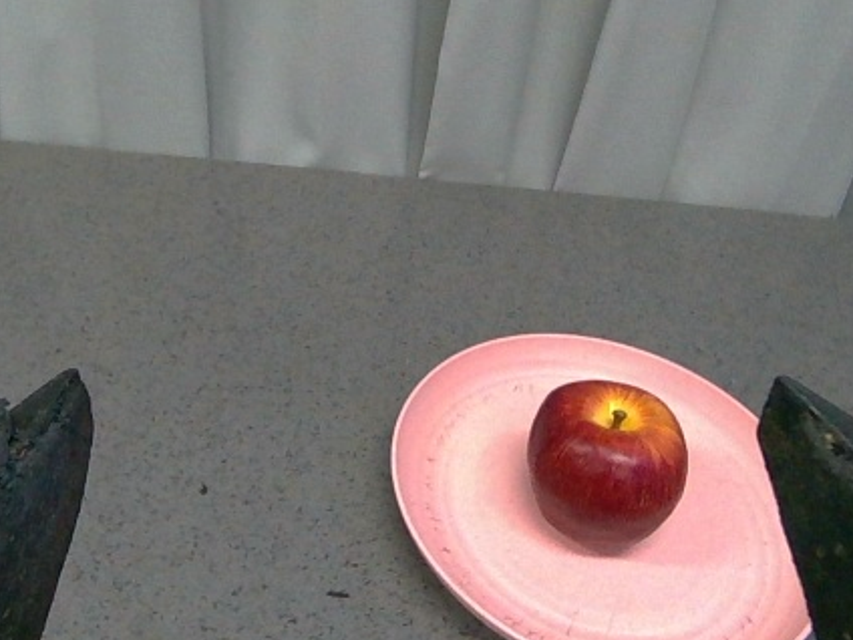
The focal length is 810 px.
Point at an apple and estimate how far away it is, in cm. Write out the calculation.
Pixel: (608, 441)
Edge pixels: (607, 381), (607, 550)
Size in the image = 550 - 381 = 169 px
Physical size ≈ 8.4 cm
Depth = focal length × physical size / size in the image = 810 × 8.4 / 169 = 40.3 cm
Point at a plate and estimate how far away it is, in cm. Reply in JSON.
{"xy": [697, 608], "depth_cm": 39.3}
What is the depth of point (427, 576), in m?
0.406
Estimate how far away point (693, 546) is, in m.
0.422
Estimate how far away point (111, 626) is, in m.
0.375
